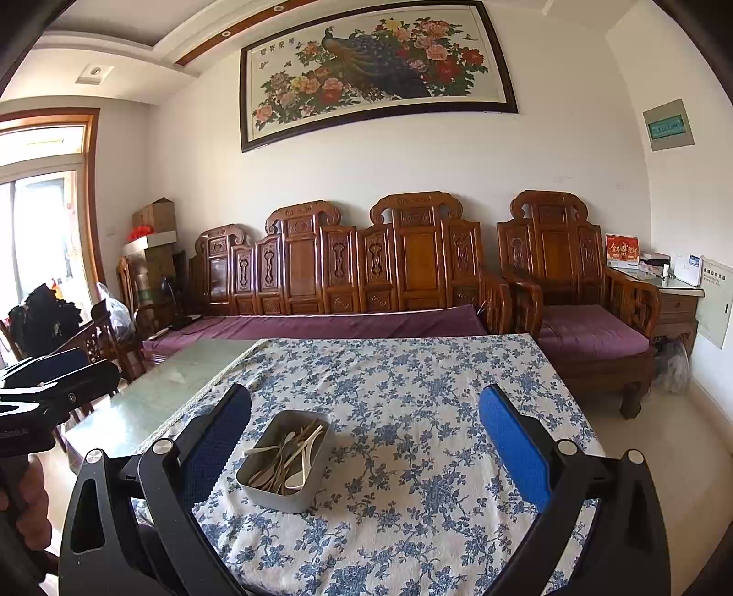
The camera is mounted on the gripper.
Question: What depth would a depth sensor at the camera report for pixel <354, 92>? Use a full sentence.
Answer: Along the camera's viewing axis, pixel <354, 92> is 4.5 ft out.

Question: distance from pixel <401, 229> to pixel <328, 443>? Use a full sentence.
Answer: The vector from pixel <401, 229> to pixel <328, 443> has a length of 4.2 ft.

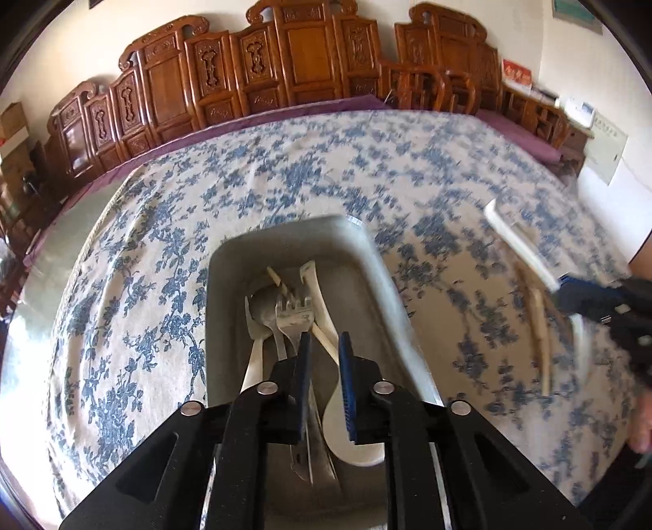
Question: What depth would a depth sensor at the camera report for pixel <479, 227>? Use a full sentence.
Answer: Along the camera's viewing axis, pixel <479, 227> is 0.8 ft out.

Question: distance from pixel <115, 258> to pixel <232, 147>? Use a full sentence.
Answer: The vector from pixel <115, 258> to pixel <232, 147> has a length of 1.0 ft.

